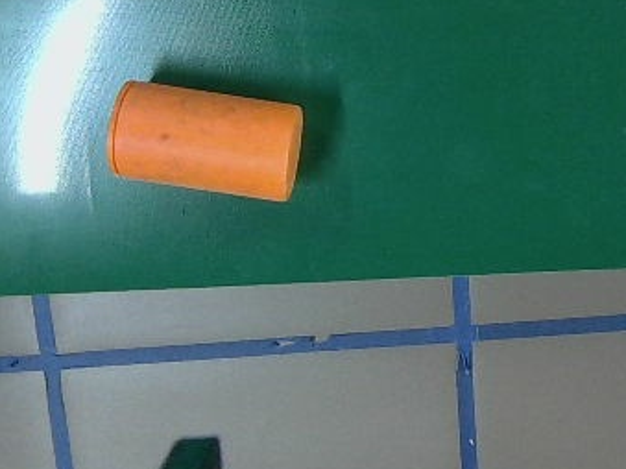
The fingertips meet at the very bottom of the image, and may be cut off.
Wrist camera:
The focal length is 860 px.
Euclidean distance to the orange cylinder @ x=181, y=137 from fingertips = 10.4 inches
